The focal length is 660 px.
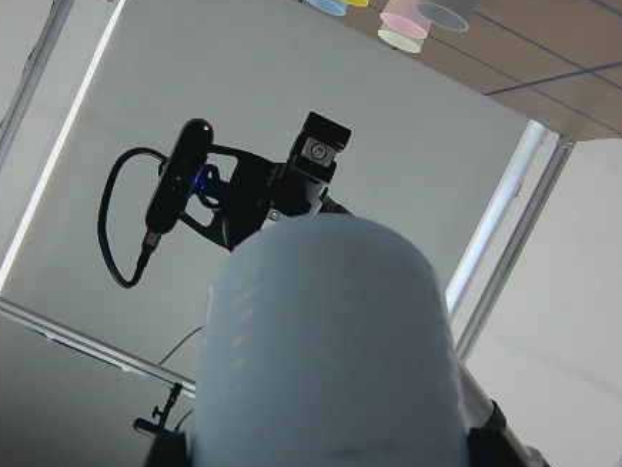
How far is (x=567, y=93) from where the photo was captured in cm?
125.4

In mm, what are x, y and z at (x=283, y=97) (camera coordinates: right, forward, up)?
(-111, 2642, 542)

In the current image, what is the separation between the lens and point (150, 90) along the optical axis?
260.5cm

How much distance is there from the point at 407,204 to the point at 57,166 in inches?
56.17

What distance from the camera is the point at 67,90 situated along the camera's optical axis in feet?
8.470

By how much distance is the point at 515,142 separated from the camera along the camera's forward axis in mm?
2734

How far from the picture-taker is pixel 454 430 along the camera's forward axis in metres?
0.140

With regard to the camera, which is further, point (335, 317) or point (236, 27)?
point (236, 27)

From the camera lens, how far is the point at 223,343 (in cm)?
15.5

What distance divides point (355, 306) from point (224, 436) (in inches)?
1.56

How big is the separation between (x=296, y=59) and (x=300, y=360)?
8.478ft

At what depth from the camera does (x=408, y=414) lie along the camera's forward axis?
133 millimetres

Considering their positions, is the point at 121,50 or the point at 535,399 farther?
the point at 535,399

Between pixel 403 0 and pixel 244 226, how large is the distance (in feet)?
2.084

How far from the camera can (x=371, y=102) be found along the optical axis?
2.668m

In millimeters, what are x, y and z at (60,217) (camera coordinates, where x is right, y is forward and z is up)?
(-1018, 2655, 64)

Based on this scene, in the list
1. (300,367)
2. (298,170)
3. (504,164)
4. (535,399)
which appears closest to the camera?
(300,367)

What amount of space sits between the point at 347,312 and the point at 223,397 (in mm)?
33

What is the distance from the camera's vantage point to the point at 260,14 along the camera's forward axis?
101.73 inches

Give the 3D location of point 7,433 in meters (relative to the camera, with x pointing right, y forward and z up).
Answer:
(-1.279, 2.755, -0.844)

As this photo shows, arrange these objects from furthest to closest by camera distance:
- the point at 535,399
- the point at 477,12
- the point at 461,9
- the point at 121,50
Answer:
the point at 535,399
the point at 121,50
the point at 477,12
the point at 461,9

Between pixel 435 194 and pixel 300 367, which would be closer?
pixel 300 367

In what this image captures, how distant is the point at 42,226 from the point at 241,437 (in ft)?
9.005
